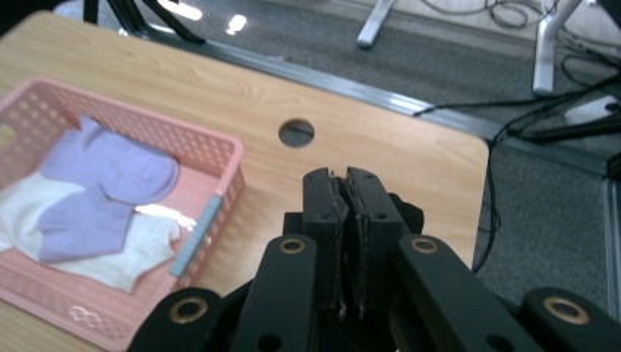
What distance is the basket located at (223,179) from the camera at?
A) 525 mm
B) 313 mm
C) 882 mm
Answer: B
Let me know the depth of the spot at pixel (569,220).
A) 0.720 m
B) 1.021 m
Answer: B
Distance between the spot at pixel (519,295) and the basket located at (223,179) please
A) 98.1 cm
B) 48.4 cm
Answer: A
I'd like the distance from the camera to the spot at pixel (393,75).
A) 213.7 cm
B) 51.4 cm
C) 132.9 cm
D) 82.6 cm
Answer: C
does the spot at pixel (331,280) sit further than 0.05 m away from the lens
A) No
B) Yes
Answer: B
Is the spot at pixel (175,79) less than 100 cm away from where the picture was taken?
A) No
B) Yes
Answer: B
